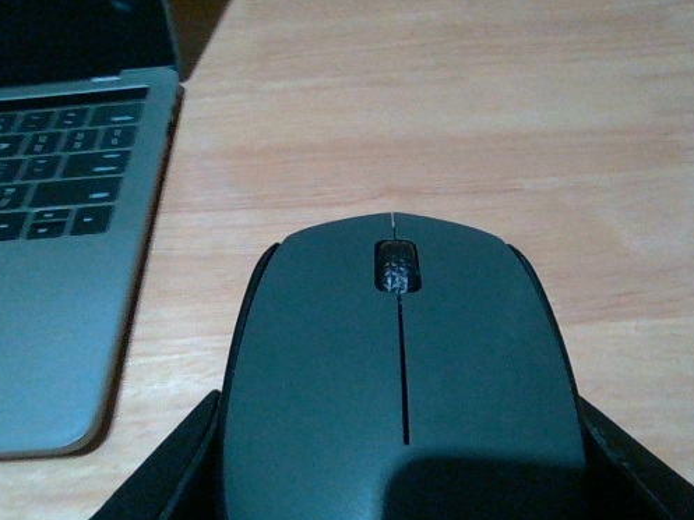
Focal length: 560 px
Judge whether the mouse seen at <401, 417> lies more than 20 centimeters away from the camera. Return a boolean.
false
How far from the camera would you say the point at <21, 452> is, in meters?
0.170
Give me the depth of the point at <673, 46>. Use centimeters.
30.1
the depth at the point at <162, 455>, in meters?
0.076
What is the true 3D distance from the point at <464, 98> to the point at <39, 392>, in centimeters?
23.0
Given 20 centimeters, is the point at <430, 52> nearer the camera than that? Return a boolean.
false
